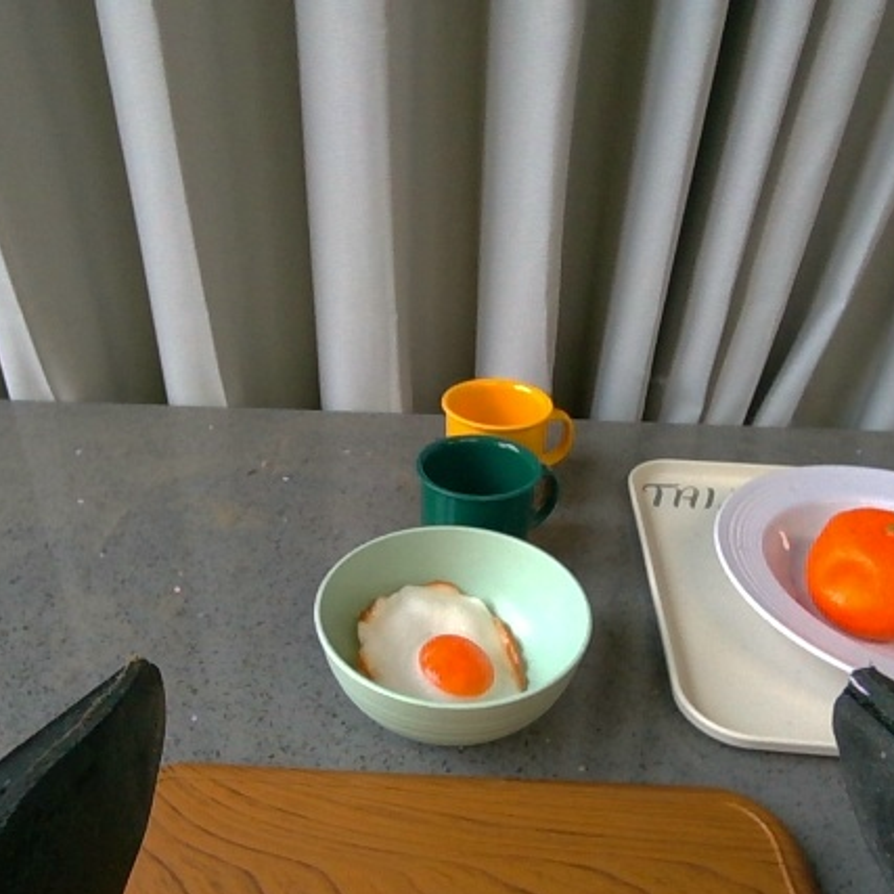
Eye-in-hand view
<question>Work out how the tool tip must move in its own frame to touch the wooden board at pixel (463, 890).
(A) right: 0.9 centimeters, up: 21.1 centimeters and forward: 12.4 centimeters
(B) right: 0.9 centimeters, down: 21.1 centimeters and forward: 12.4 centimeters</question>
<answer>(B) right: 0.9 centimeters, down: 21.1 centimeters and forward: 12.4 centimeters</answer>
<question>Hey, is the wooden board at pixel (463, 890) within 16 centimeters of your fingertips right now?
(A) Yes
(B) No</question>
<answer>(B) No</answer>
